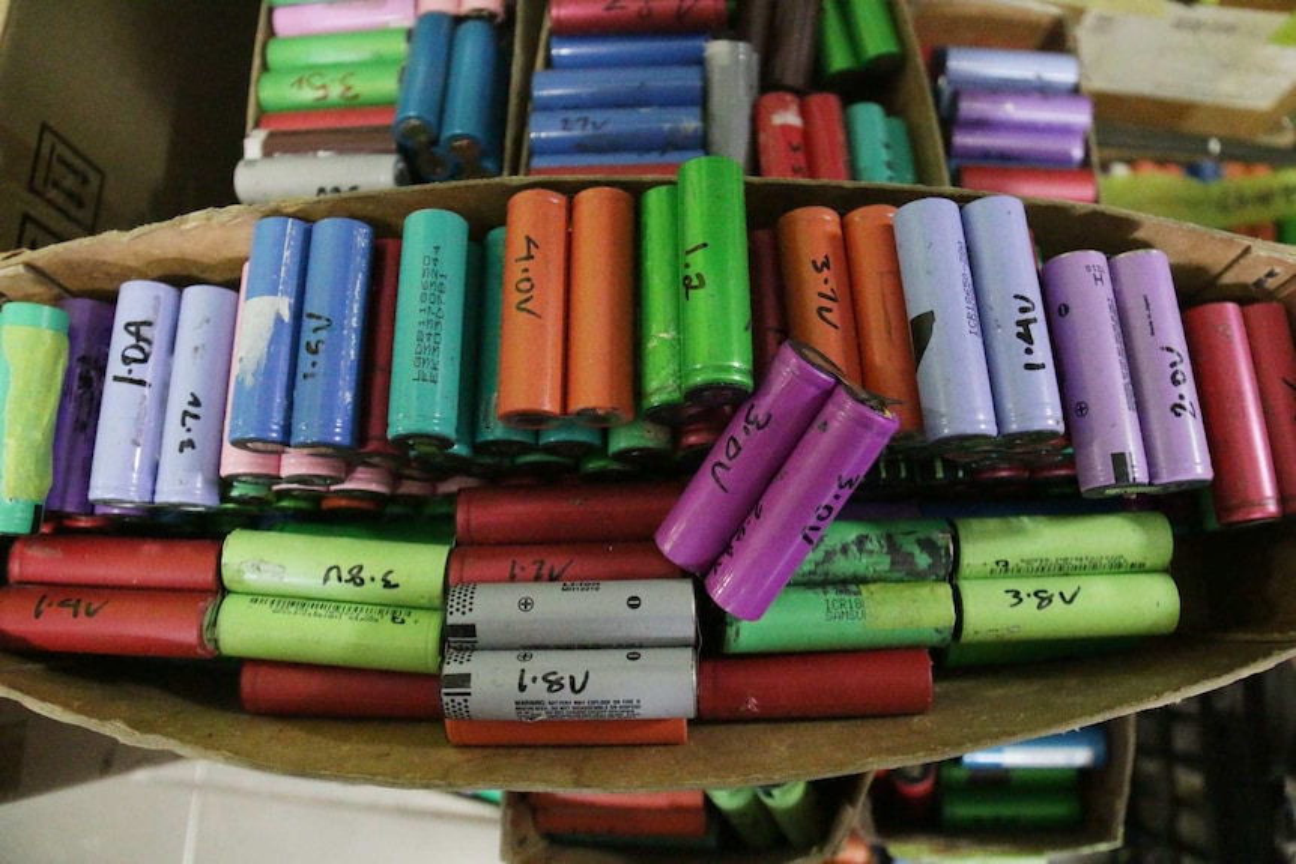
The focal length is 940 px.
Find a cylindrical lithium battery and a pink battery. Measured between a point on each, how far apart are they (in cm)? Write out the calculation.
Cylindrical lithium battery: pixel (570, 684), depth ≈ 24.0 cm
Pink battery: pixel (800, 502), depth ≈ 22.4 cm
Offset across the image ≈ 7.4 cm
Depth offset = 24.0 - 22.4 = 1.6 cm
Straight-line distance = √(offset across the image² + depth offset²) = √(7.4² + 1.6²) = 7.6 cm
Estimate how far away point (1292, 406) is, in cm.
26.8
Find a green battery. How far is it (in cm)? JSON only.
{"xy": [713, 283], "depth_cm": 23.9}
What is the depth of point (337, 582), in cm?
26.6
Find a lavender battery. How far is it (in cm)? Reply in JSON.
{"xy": [946, 326], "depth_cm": 24.0}
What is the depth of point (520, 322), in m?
0.247
